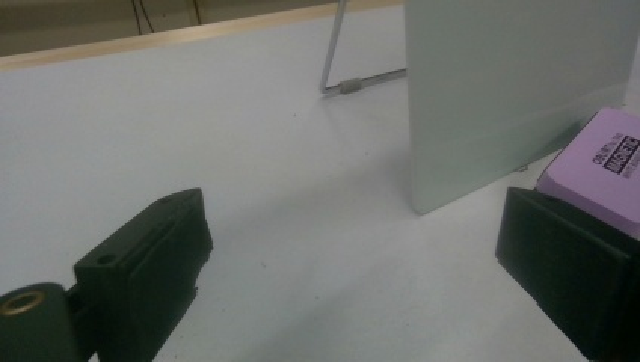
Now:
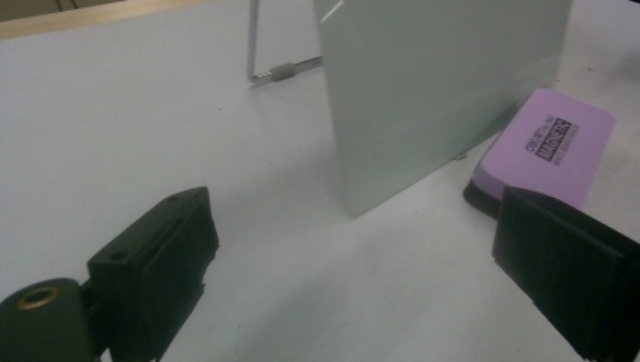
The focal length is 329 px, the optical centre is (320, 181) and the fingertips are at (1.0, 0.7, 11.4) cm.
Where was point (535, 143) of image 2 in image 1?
[602, 157]
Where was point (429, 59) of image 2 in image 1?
[500, 73]
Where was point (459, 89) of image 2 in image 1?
[525, 103]
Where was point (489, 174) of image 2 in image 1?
[556, 182]
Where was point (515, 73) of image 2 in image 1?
[580, 92]
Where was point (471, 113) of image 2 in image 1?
[535, 128]
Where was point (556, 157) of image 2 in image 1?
[625, 171]
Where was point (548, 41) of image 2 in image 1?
[616, 63]
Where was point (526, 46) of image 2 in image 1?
[592, 66]
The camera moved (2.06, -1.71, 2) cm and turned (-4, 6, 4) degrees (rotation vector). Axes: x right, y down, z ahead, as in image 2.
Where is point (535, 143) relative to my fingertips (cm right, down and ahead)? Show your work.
Match in image 1: (602, 157)
Lens distortion: small
With the camera's turn undone = (602, 157) rotated by (4, -6, -4) degrees = (546, 119)
Shift in y = 119 - 143 = -24 px
Pixels from centre = 119 - 181 = -62 px
Depth = (focal length * move down - pixels from centre * move ahead) / shift = (329 * (-1.71) - (-62) * 2) / (-24) = (-562.59 - (-124)) / (-24) = -438.59 / (-24) = 18.3 cm
Right of the camera = (x - centre x) * depth / focal length = (535 - 320) * 18.3 / 329 = 12.0 cm
Down from the camera = (y - centre y) * depth / focal length = (143 - 181) * 18.3 / 329 = -2.1 cm
Offset = (right, down, depth) - fingertips = (12.0, -2.1, 18.3) - (1.0, 0.7, 11.4) = (11.0, -2.8, 6.9) cm
Would the fingertips close on that exact spot? no
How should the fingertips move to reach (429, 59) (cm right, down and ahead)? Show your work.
Match in image 1: (500, 73)
Lens distortion: small
With the camera's turn undone = (500, 73) rotated by (4, -6, -4) degrees = (453, 42)
Shift in x = 453 - 429 = 24 px
Pixels from centre = 453 - 320 = 133 px
Depth = (focal length * move right - pixels from centre * move ahead) / shift = (329 * 2.06 - 133 * 2) / 24 = (677.74 - 266) / 24 = 411.74 / 24 = 17.2 cm
Right of the camera = (x - centre x) * depth / focal length = (429 - 320) * 17.2 / 329 = 5.7 cm
Down from the camera = (y - centre y) * depth / focal length = (59 - 181) * 17.2 / 329 = -6.4 cm
Offset = (right, down, depth) - fingertips = (5.7, -6.4, 17.2) - (1.0, 0.7, 11.4) = (4.7, -7.1, 5.8) cm
Would the fingertips close on that exact spot? no
